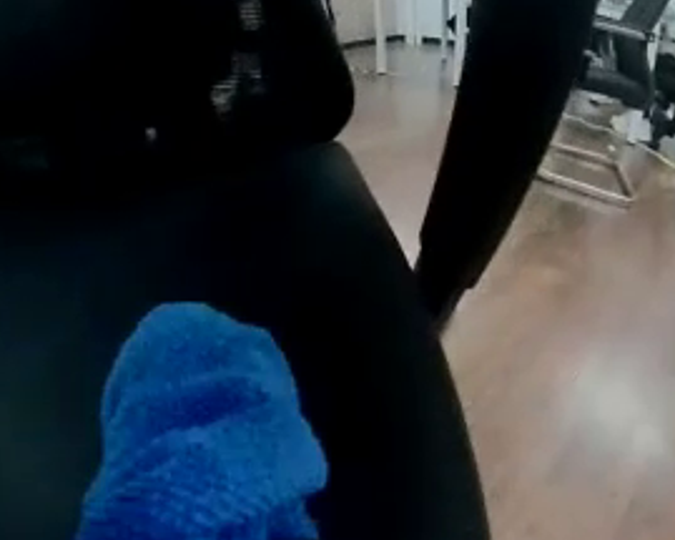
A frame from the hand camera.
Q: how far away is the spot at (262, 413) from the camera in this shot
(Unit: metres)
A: 0.078 m.
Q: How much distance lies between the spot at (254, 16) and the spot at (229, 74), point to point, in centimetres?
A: 5.3 cm.
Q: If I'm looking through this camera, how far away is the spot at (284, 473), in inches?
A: 2.9 in.
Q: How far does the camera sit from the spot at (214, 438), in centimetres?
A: 6.8 cm.
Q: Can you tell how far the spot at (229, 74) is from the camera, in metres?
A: 0.316 m.
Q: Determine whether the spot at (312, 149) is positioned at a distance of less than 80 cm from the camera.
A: Yes.
